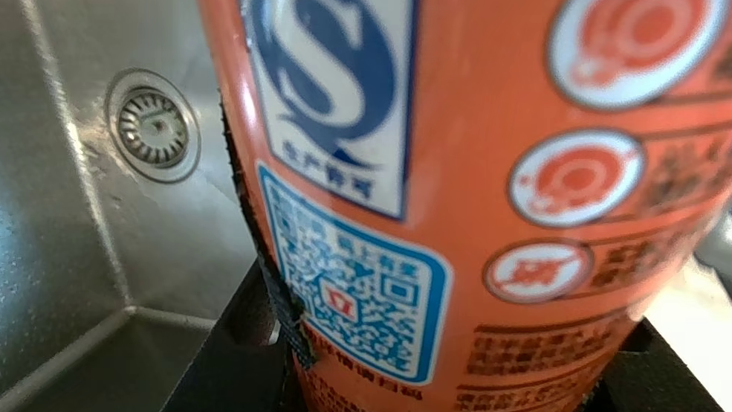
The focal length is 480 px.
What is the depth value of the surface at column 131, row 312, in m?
approx. 0.608 metres
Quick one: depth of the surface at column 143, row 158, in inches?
approx. 20.3 inches
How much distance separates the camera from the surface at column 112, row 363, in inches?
approx. 21.2 inches
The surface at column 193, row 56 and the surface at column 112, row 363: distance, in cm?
approx. 34.8 centimetres
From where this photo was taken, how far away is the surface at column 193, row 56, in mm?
approx. 456 millimetres
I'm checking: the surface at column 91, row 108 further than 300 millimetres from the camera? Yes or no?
yes
